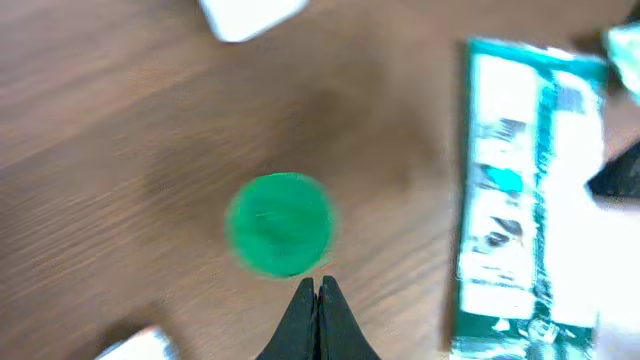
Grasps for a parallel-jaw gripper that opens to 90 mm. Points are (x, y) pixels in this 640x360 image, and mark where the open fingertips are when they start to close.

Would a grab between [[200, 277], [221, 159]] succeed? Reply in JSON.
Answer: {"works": false, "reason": "misses"}

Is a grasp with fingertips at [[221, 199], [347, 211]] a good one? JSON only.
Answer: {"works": true}

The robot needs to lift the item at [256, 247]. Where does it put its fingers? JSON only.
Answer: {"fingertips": [[225, 206], [340, 245]]}

